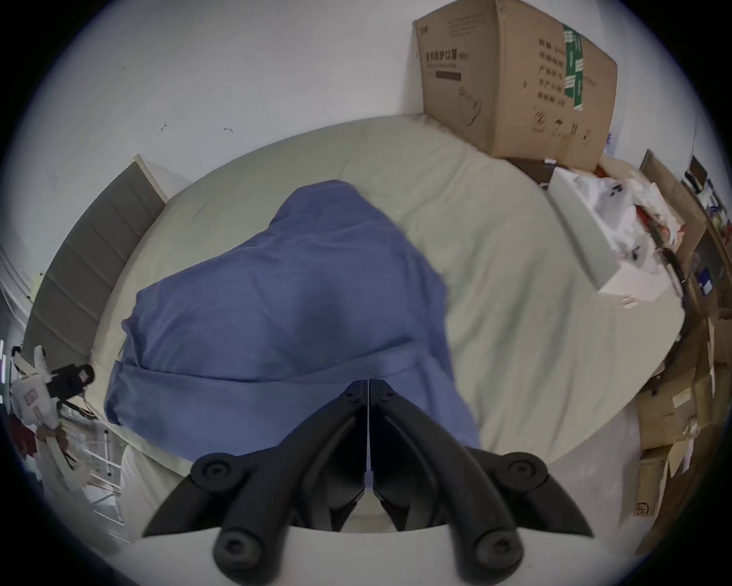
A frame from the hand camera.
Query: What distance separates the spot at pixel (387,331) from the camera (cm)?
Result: 23
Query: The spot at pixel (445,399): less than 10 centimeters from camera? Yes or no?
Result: No.
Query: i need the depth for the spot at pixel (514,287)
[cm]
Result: 24
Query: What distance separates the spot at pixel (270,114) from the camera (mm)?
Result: 705
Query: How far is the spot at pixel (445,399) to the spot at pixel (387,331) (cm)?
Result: 9
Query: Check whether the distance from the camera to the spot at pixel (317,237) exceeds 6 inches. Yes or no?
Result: Yes.
